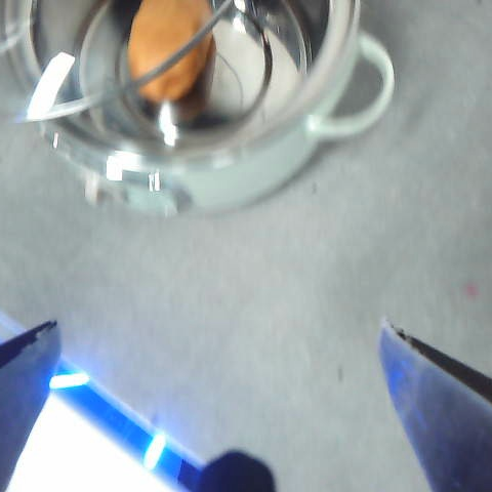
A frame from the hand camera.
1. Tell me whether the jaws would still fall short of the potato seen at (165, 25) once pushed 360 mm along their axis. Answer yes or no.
no
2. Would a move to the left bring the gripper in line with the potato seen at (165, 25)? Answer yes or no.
yes
